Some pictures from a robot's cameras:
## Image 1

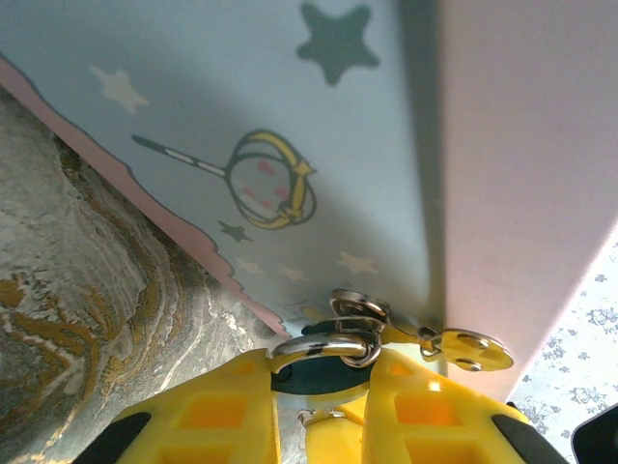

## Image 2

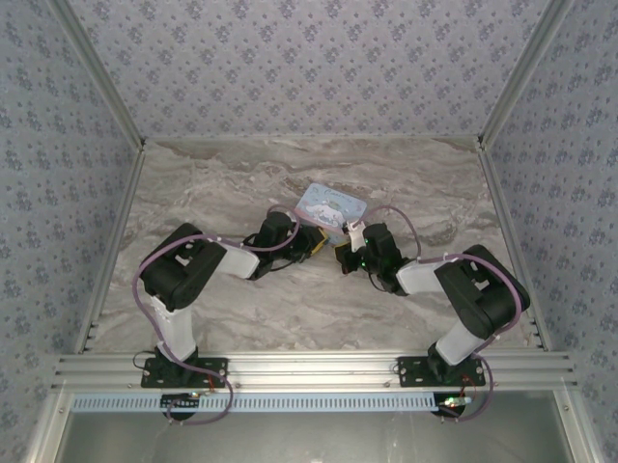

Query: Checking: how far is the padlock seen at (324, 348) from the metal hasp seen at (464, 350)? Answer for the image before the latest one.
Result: 2.9 cm
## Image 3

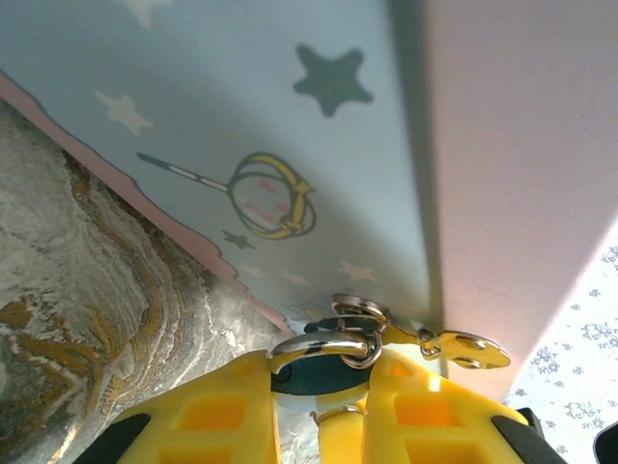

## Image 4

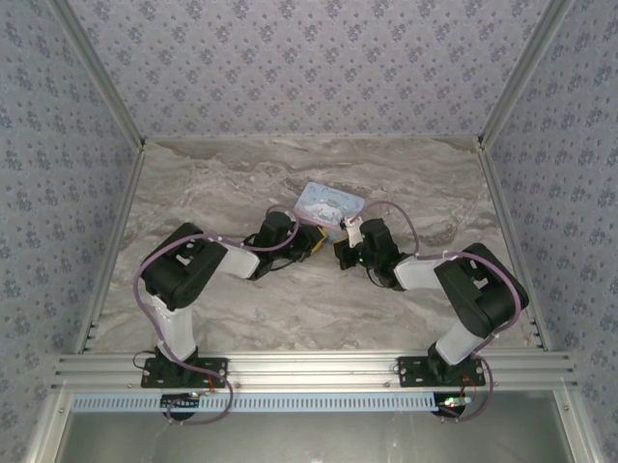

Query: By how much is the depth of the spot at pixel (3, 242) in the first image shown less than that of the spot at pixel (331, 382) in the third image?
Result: 2.4 cm
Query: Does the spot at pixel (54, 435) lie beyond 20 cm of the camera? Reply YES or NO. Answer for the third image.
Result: NO
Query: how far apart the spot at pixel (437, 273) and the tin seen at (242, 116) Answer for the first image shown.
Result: 4.0 cm
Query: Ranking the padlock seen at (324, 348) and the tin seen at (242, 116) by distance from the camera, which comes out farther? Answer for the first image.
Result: the padlock
